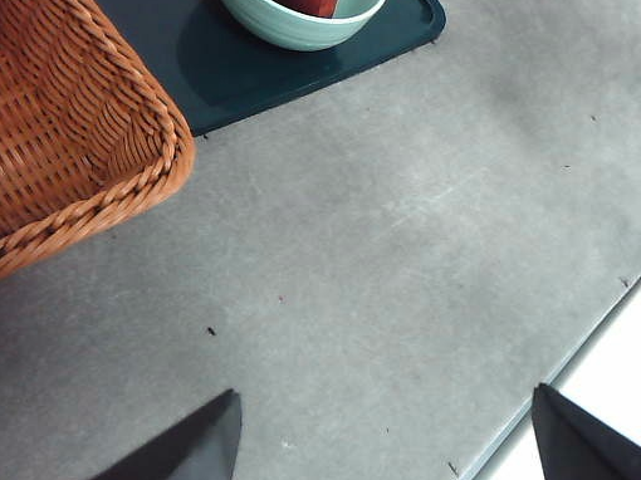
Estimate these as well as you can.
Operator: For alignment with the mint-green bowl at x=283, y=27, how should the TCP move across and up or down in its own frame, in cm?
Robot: 6.5 centimetres left; 8.5 centimetres up
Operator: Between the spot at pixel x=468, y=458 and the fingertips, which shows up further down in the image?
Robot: the spot at pixel x=468, y=458
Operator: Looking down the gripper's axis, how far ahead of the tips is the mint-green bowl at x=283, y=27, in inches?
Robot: 10.6 inches
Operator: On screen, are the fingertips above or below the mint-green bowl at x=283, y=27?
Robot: below
